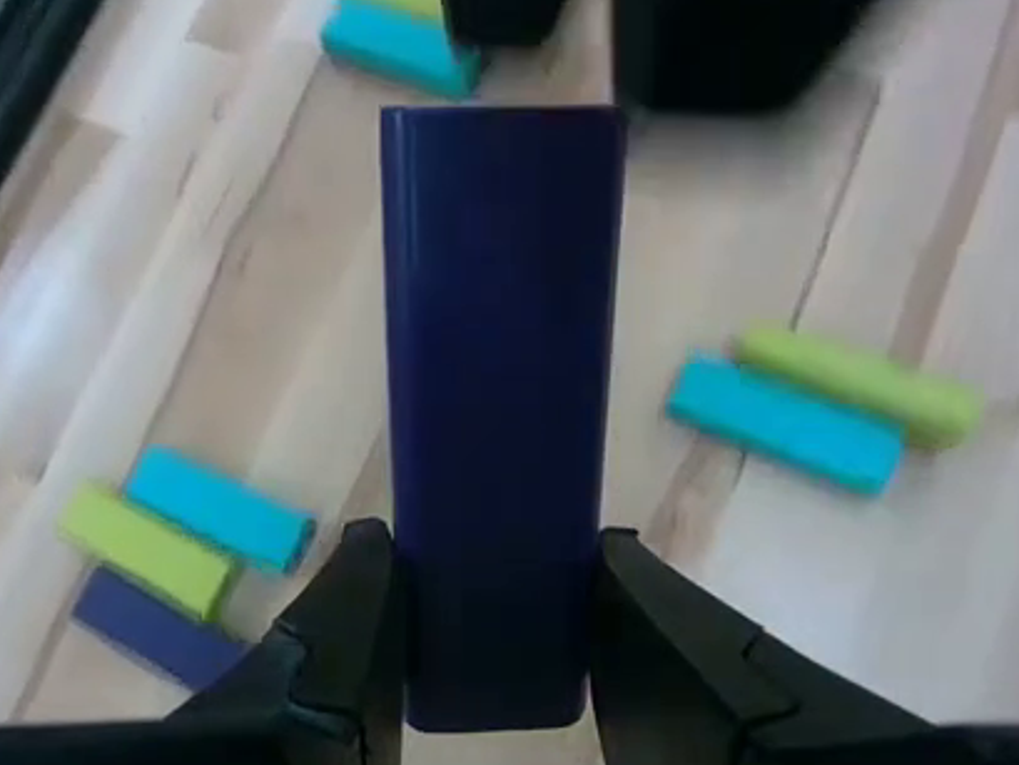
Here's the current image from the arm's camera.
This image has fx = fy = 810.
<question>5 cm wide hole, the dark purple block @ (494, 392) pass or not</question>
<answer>Yes.</answer>
